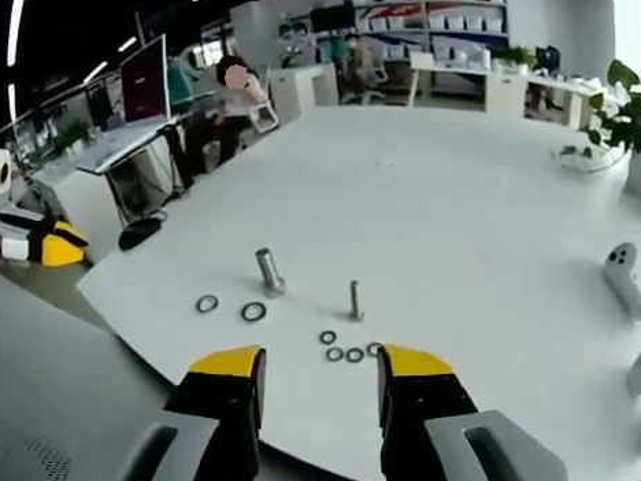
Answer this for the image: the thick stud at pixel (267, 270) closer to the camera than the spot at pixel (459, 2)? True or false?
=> true
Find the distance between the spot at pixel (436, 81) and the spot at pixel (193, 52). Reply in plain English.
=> Roughly 430 cm.
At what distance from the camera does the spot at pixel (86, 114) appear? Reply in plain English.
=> Maybe 318 cm.
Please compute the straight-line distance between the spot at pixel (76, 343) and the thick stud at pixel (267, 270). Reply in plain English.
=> The distance is about 28 cm.
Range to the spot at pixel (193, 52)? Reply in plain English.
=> Somewhere near 400 cm.
